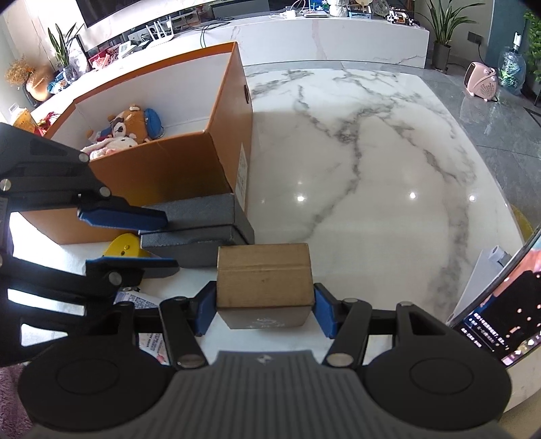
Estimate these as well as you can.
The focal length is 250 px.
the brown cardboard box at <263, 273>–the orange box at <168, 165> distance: 4.0 inches
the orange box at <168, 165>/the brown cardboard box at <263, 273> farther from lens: The orange box
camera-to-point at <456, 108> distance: 38.6 inches
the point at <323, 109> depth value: 13.6 inches
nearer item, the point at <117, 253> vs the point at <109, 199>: The point at <109, 199>
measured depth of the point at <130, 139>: 11.5 inches
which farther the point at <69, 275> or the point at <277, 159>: The point at <277, 159>
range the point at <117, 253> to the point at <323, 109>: 13.2 inches
